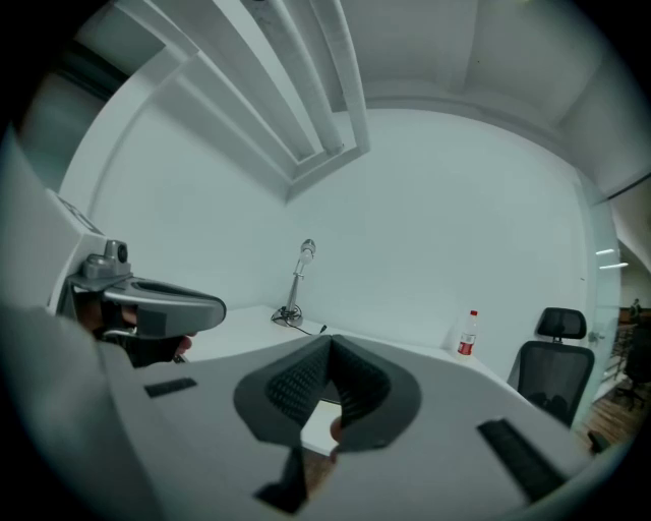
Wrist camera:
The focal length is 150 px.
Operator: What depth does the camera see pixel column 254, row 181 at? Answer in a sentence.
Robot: Seen from the camera, pixel column 254, row 181 lies at a depth of 75.8 centimetres.
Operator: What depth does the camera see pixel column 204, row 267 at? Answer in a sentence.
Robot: Seen from the camera, pixel column 204, row 267 lies at a depth of 57.1 centimetres.
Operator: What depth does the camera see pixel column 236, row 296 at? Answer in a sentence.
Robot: Seen from the camera, pixel column 236, row 296 lies at a depth of 74.2 centimetres.
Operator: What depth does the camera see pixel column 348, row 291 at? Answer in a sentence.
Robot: Seen from the camera, pixel column 348, row 291 lies at a depth of 79.0 centimetres.
